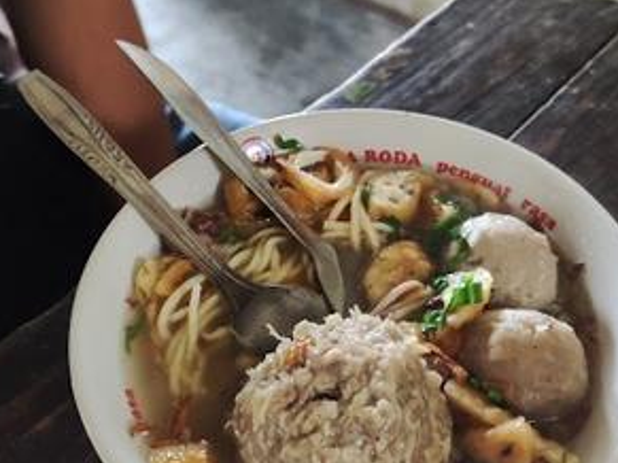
How far is the metal spoon @ (168,221) from me, looking through this camera?
481 mm
distance the small meatball @ (527,359) and the large meatball @ (345,427)
71 mm
How much more distant from the viewpoint is the point at (143,126) than the point at (332,275)?
125 mm
